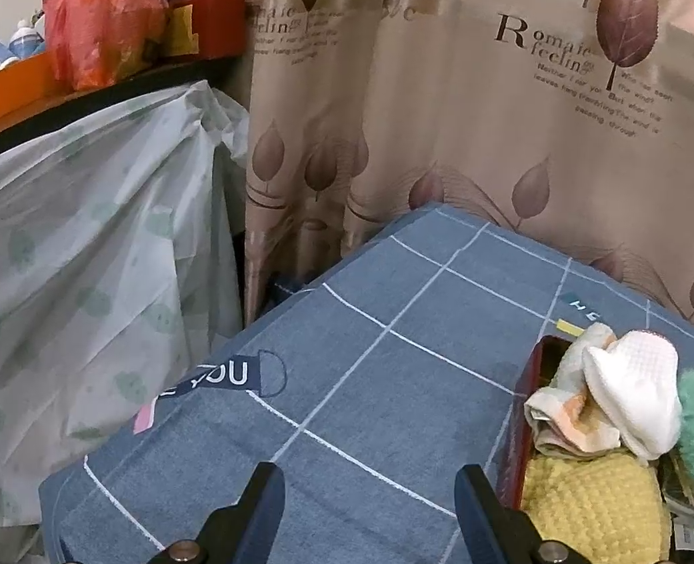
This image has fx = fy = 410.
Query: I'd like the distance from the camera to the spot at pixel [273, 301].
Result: Somewhere near 76.9 centimetres.
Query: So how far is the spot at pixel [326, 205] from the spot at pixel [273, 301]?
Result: About 20.4 centimetres.
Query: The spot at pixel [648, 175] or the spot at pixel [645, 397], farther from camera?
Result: Farther: the spot at pixel [648, 175]
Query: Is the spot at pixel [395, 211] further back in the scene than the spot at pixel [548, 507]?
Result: Yes.
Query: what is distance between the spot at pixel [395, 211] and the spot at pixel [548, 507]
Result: Looks like 51.2 centimetres.
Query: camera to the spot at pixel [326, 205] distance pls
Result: It's roughly 72.6 centimetres from the lens.
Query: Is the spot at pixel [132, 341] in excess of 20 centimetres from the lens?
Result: Yes.
